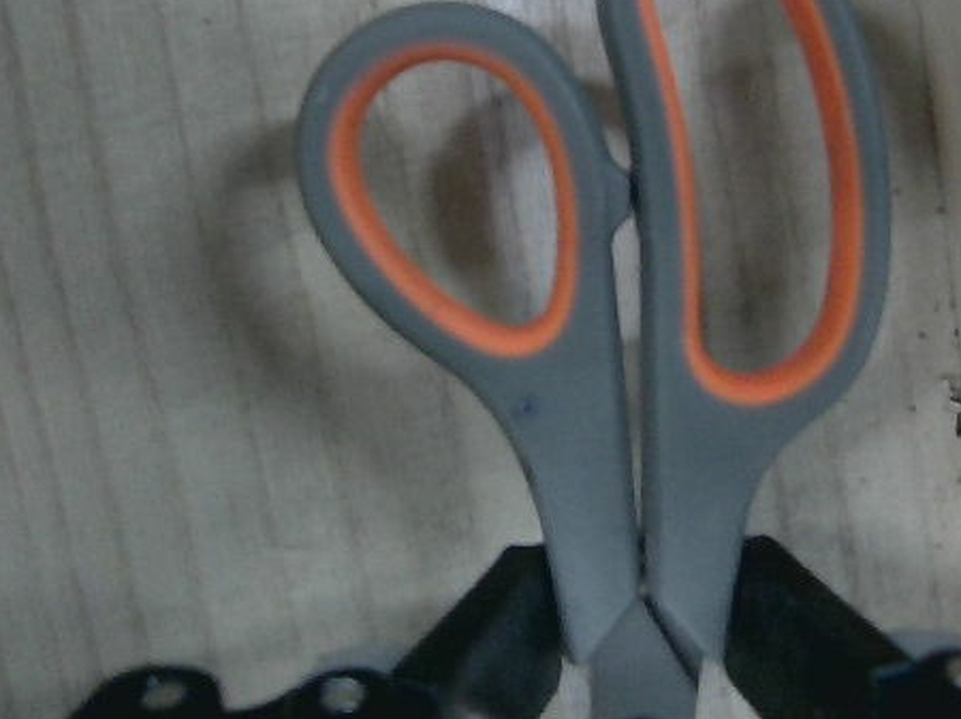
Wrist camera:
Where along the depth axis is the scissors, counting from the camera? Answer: Approx. 12.7 centimetres.
